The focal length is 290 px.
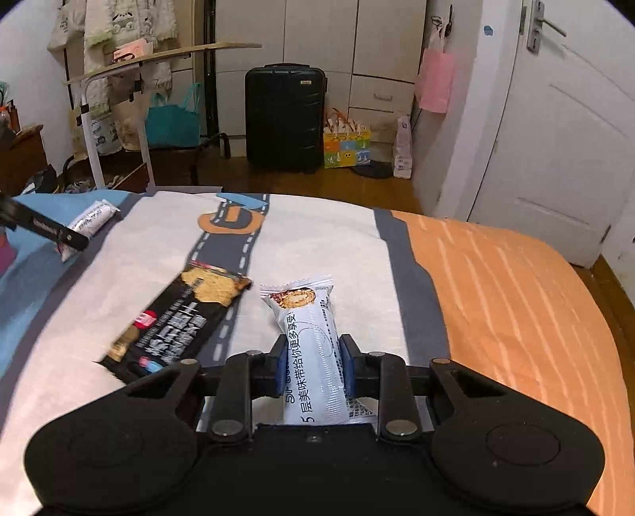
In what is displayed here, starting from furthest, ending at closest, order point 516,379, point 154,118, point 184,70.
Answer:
point 184,70 > point 154,118 > point 516,379

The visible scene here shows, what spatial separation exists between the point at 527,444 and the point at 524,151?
1.16 metres

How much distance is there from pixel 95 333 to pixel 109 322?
1.6 cm

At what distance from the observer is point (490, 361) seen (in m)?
0.18

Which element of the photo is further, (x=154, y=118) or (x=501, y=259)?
(x=154, y=118)

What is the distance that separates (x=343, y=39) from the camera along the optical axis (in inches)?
43.57

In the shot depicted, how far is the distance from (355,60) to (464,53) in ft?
2.11

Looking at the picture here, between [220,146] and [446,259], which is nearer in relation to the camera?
[446,259]

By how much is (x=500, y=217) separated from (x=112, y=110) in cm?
182.9

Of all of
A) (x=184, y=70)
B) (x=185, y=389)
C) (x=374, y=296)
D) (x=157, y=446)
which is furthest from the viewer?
(x=184, y=70)

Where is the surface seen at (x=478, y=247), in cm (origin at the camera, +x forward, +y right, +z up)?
(28.6, 17.9, 3.1)

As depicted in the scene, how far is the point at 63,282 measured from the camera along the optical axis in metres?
0.23

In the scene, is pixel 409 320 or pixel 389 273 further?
pixel 389 273

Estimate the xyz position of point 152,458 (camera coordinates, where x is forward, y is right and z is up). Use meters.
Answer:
(0.043, -0.031, -0.035)

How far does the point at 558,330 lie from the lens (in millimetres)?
196

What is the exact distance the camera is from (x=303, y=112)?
3.919 feet

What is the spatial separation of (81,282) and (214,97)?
145.7cm

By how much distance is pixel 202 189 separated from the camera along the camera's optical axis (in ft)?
3.83

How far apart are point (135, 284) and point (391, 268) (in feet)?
0.76

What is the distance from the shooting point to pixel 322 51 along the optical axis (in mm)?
1155

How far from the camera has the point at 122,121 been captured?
43.21 inches

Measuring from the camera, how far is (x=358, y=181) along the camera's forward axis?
4.610 ft

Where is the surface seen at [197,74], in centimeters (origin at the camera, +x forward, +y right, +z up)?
(127.0, -64.9, 112.4)
